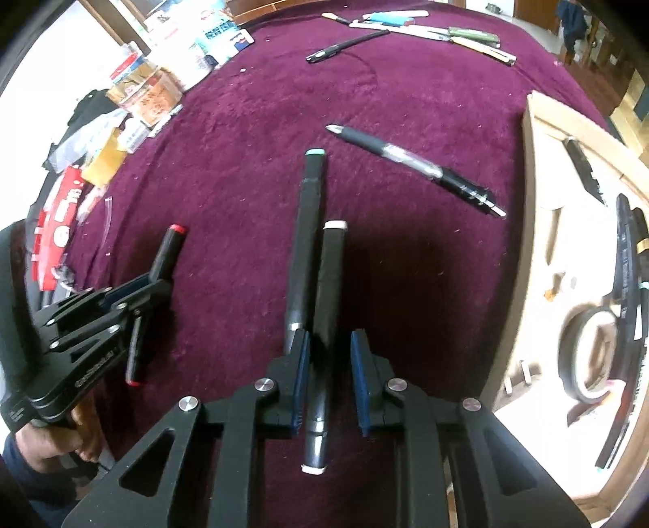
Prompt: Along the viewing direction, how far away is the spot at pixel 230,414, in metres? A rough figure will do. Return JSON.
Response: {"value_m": 0.06}

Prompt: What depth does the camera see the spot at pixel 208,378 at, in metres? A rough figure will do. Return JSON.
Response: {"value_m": 0.15}

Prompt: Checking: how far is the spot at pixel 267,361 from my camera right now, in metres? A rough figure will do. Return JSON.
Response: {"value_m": 0.14}

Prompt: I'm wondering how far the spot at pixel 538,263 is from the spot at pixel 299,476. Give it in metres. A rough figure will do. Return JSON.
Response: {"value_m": 0.20}

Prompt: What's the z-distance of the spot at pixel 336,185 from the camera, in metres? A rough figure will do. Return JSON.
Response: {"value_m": 0.16}

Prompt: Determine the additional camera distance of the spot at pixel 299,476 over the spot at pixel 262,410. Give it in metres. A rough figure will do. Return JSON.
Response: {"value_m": 0.05}

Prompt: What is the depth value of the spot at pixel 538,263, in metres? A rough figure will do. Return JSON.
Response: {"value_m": 0.11}

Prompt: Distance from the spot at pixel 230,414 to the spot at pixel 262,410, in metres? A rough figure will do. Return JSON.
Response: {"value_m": 0.01}

